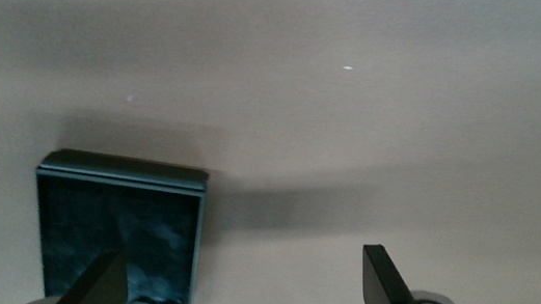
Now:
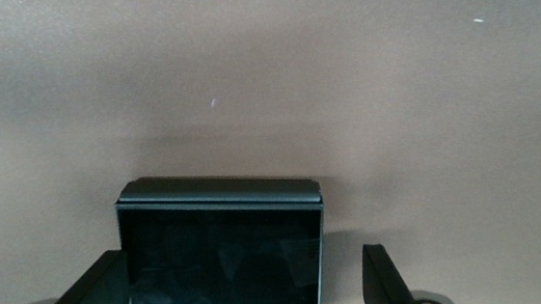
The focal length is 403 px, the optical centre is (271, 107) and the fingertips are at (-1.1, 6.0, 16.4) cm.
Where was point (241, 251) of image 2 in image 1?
[136, 220]
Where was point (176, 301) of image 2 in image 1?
[78, 252]
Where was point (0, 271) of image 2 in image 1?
out of view
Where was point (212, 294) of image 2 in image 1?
[109, 250]
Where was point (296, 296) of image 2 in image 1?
[177, 260]
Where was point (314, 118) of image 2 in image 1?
[209, 123]
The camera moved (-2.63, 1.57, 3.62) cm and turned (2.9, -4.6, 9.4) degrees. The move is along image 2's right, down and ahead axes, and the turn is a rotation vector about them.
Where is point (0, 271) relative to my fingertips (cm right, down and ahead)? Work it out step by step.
Match in image 1: out of view, so can't triangulate
Depth by eye ≈ 16.6 cm
Right of the camera = (x - centre x) × depth / focal length = (0 - 271) × 16.6 / 403 = -11.2 cm
Down from the camera = (y - centre y) × depth / focal length = (271 - 107) × 16.6 / 403 = 6.8 cm
Offset = (right, down, depth) - fingertips = (-11.2, 6.8, 16.6) - (-1.1, 6.0, 16.4) = (-10.1, 0.8, 0.2) cm
Would the fingertips close on that exact spot? no
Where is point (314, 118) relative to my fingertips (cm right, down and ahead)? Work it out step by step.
Match in image 1: (209, 123)
Lens distortion: small
With the camera's turn undone = (209, 123) rotated by (-2.9, 4.6, -9.4) degrees = (247, 150)
Disparity in x = 247 - 314 = -67 px
Pixels from centre = 247 - 271 = -24 px
Depth = (focal length × move right - pixels from centre × move ahead) / disparity = (403 × (-2.63) - (-24) × 3.62) / (-67) = (-1059.89 - (-86.88)) / (-67) = -973.01 / (-67) = 14.5 cm
Right of the camera = (x - centre x) × depth / focal length = (314 - 271) × 14.5 / 403 = 1.5 cm
Down from the camera = (y - centre y) × depth / focal length = (118 - 107) × 14.5 / 403 = 0.4 cm
Offset = (right, down, depth) - fingertips = (1.5, 0.4, 14.5) - (-1.1, 6.0, 16.4) = (2.6, -5.6, -1.9) cm
Would the fingertips close on that exact spot? no
